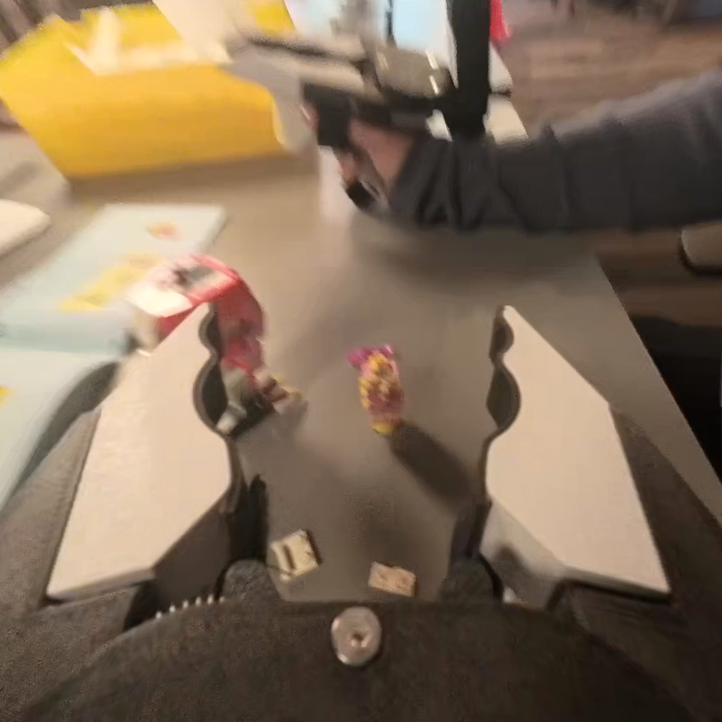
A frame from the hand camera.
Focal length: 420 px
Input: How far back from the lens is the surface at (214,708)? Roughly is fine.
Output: 2 in
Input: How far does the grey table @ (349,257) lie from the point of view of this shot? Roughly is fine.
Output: 13 in
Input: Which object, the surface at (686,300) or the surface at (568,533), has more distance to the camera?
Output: the surface at (686,300)
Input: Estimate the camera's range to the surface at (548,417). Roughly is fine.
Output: 3 in
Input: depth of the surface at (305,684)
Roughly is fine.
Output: 2 in
